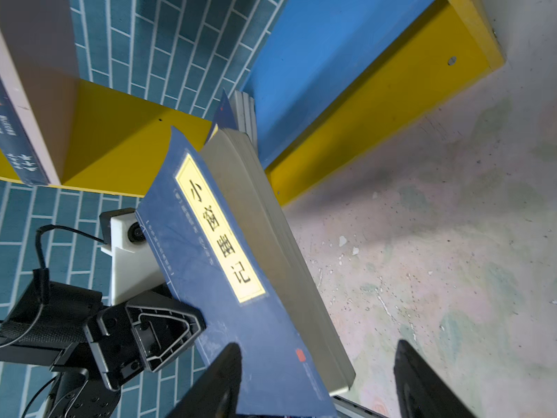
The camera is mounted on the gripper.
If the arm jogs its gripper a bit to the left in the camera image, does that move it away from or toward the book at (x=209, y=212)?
toward

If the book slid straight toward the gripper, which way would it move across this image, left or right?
right

